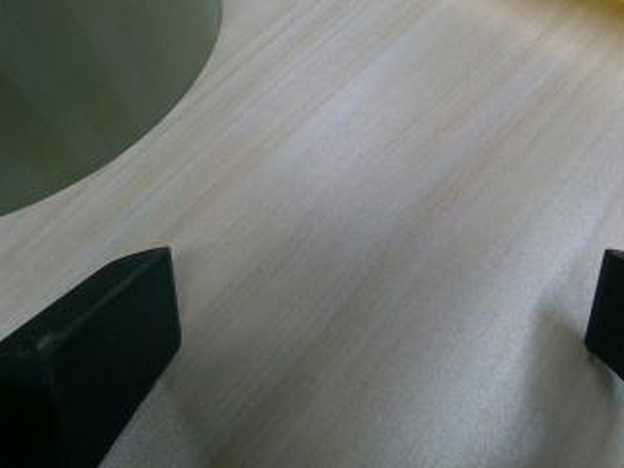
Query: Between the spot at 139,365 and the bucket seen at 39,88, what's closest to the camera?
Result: The spot at 139,365.
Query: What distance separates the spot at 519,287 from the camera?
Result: 0.101 meters.
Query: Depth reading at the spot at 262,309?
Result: 0.103 meters.
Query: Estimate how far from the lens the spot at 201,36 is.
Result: 0.135 meters.
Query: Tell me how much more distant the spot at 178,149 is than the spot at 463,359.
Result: 0.032 meters.
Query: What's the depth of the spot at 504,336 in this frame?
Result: 0.096 meters.
